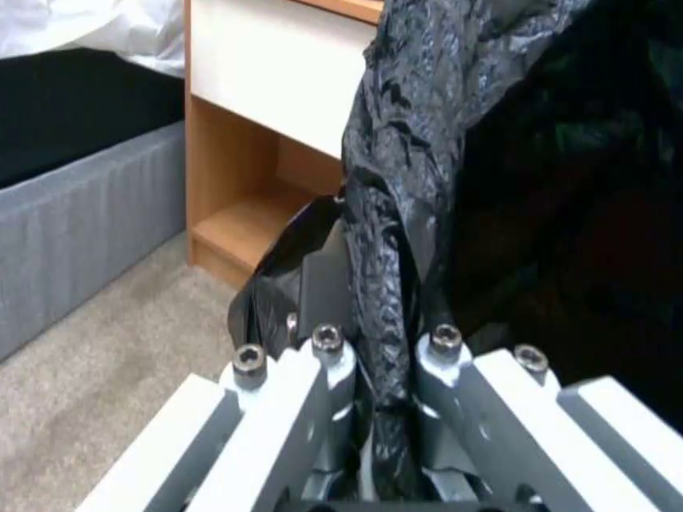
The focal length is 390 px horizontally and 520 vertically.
<question>Need depth of the point at (70, 322) from the camera. Tell me briefly.</question>
<answer>Maybe 64.0 centimeters.</answer>
<question>distance from camera to the point at (277, 76)? Answer in a sentence.</question>
<answer>It's roughly 56.9 centimeters from the lens.</answer>
<question>Looking at this photo, what's the depth of the point at (119, 21)? Tell me briefly.</question>
<answer>Roughly 55.5 centimeters from the viewpoint.</answer>
<question>Depth to the point at (145, 167), please. Tell me briefly.</question>
<answer>About 73.2 centimeters.</answer>
<question>What's the depth of the point at (149, 196) in this frame? Answer in a sentence.</question>
<answer>I'd say 75.8 centimeters.</answer>
<question>In this picture, how far from the camera is the point at (327, 37)? Tell me briefly.</question>
<answer>Somewhere near 51.4 centimeters.</answer>
<question>Camera-to-point at (14, 312) range? Answer in a sentence.</question>
<answer>It's 56.2 centimeters away.</answer>
